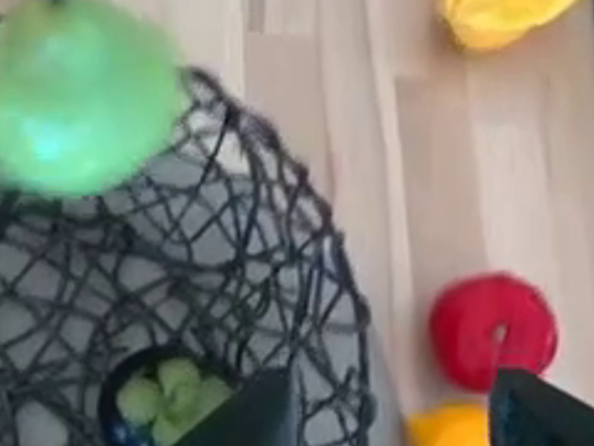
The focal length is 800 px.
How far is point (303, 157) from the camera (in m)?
0.485
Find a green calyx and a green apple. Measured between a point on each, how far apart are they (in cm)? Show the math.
Green calyx: at (169, 397), depth ≈ 36.4 cm
Green apple: at (82, 90), depth ≈ 27.2 cm
Gap across the image ≈ 11.8 cm
Depth gap = 36.4 − 27.2 = 9.2 cm
Straight-line distance = √(gap across the image² + depth gap²) = √(11.8² + 9.2²) = 15.0 cm
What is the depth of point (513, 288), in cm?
42.6
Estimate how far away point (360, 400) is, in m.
0.337
